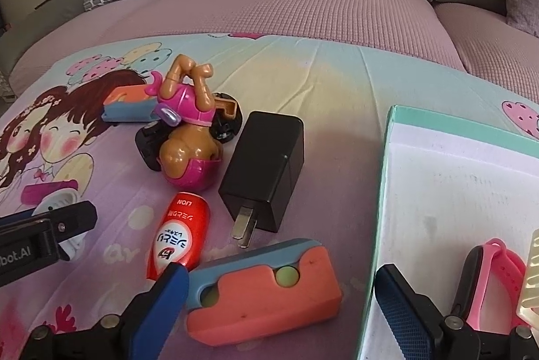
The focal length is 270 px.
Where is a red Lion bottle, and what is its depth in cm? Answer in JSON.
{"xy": [178, 235], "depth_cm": 13.2}
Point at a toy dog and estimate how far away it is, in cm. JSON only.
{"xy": [190, 139], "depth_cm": 14.5}
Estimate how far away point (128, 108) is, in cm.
20.0
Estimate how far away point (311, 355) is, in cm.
10.7
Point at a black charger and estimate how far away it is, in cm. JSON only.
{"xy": [268, 171], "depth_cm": 12.4}
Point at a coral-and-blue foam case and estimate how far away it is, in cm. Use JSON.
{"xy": [263, 293], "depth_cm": 11.0}
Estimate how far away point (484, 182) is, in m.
0.145
